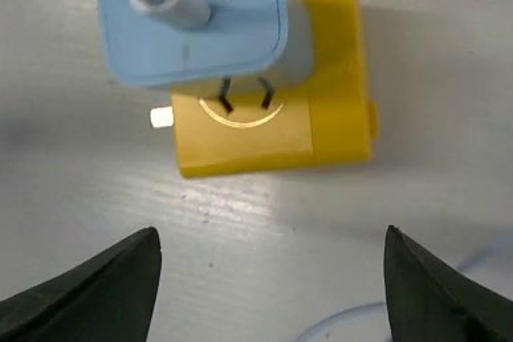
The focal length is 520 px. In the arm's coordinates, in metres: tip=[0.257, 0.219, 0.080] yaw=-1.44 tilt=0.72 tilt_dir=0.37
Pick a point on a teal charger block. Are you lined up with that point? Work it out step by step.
Teal charger block: at (255, 41)
Going straight down, the gripper lands at: (311, 192)
Offset right in the image ≈ 0.005 m, ignoring height (the point only appears left of the landing spot because of the viewpoint)
Offset up in the image ≈ 0.053 m
Image right, in the arm's axes = (cos(yaw), sin(yaw)) = (cos(-1.44), sin(-1.44)) = (0.130, -0.991)
Image up, in the arm's axes = (-sin(yaw), cos(yaw)) = (0.991, 0.130)
Move = offset right × image right + offset up × image up = 0.005 × (0.130, -0.991) + 0.053 × (0.991, 0.130) = (0.053, 0.002) m
Target = tip + move = (0.257, 0.219) + (0.053, 0.002) = (0.310, 0.221) m
Length of the move = √(0.053² + 0.002²) = 0.053 m
Lined up (within 0.02 m)? 0.053 ≥ 0.02, so no
